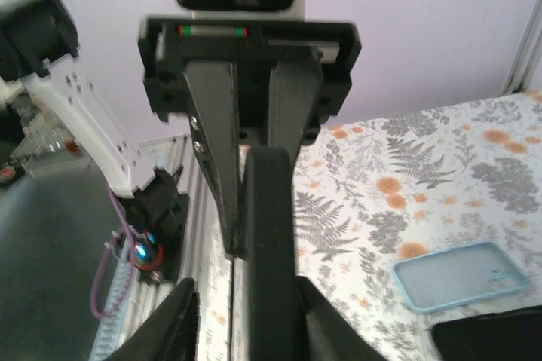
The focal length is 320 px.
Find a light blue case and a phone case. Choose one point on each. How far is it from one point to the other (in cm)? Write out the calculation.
Light blue case: pixel (459, 276), depth ≈ 43.8 cm
Phone case: pixel (514, 334), depth ≈ 37.6 cm
Offset in the image plane ≈ 5.5 cm
Depth offset = 43.8 - 37.6 = 6.2 cm
Total distance = √(offset in the image plane² + depth offset²) = √(5.5² + 6.2²) = 8.3 cm
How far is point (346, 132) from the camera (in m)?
0.709
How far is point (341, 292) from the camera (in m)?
0.461
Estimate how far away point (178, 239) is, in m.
0.579
